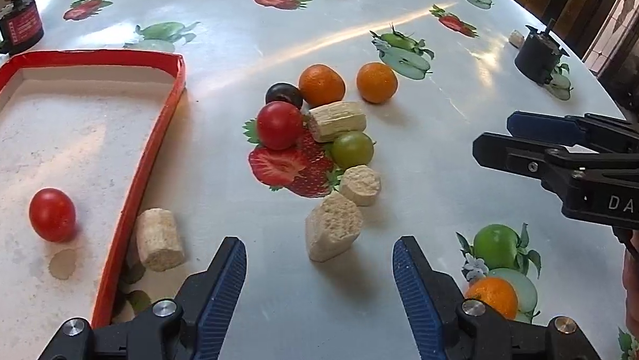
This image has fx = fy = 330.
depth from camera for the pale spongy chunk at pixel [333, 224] Roughly 166 millimeters from the viewpoint.
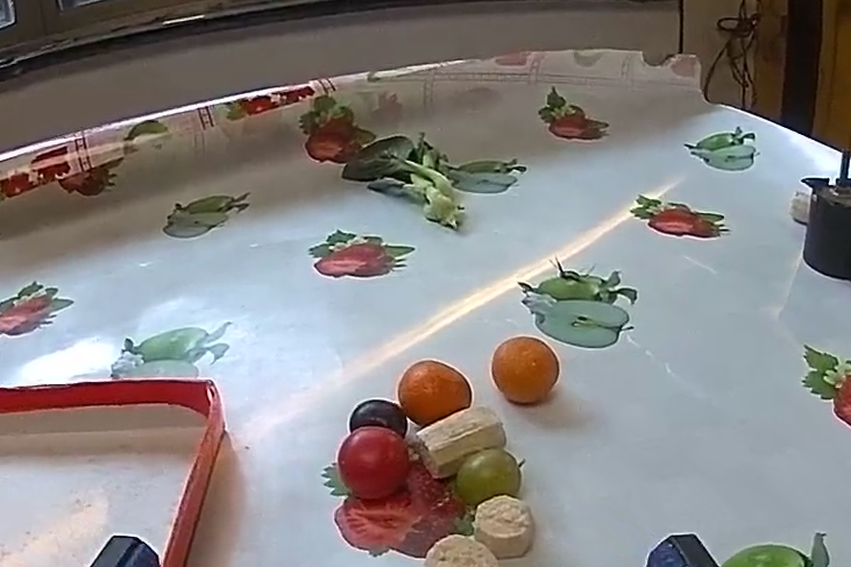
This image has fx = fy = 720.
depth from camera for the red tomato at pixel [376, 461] Roughly 314 millimeters from the viewpoint.
